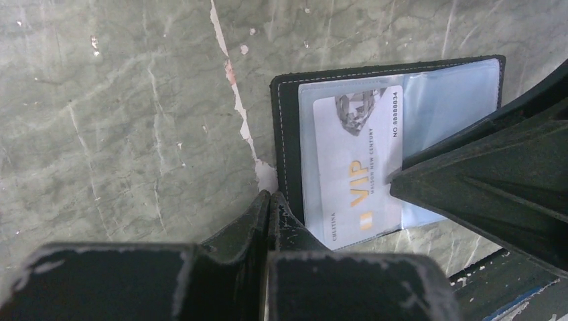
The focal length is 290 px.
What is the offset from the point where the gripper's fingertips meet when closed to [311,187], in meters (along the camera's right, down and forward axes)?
(0.021, -0.004, 0.003)

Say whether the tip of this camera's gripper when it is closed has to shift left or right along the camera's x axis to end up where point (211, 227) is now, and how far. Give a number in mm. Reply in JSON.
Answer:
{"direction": "left", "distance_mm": 30}

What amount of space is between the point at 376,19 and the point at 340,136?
0.063 metres

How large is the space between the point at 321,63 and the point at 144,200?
10.7cm

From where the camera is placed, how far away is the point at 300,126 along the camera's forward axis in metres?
0.142

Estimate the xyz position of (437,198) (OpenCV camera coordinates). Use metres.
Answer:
(0.077, 0.018, 0.143)

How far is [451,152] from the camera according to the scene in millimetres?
134

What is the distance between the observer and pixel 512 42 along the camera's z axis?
186 millimetres

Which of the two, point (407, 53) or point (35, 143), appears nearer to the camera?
point (35, 143)

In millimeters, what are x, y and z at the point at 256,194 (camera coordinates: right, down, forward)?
(-14, 17, 150)

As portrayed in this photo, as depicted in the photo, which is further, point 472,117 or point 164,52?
point 472,117

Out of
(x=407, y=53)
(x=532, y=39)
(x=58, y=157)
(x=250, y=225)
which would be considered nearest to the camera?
(x=250, y=225)

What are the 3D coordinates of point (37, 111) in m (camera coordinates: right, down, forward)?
(-0.095, -0.020, 0.110)

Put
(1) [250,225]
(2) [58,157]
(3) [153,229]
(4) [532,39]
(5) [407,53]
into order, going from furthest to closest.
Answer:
(4) [532,39]
(5) [407,53]
(3) [153,229]
(2) [58,157]
(1) [250,225]

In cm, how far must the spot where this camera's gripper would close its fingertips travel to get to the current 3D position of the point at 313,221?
2.8

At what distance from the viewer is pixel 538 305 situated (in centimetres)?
27.9

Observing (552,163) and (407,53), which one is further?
(407,53)

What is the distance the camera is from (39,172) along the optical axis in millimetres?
115

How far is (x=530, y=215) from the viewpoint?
4.85 inches

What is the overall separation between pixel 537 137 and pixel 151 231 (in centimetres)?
16.6

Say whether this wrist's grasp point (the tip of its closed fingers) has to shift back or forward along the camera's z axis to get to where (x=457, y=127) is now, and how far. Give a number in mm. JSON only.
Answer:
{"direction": "forward", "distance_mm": 26}

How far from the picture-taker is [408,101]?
0.519ft

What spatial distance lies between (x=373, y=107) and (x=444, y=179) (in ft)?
0.162

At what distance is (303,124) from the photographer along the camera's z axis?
14.2 cm

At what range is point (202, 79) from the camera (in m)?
0.128

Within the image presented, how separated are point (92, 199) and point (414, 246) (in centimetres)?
19.6
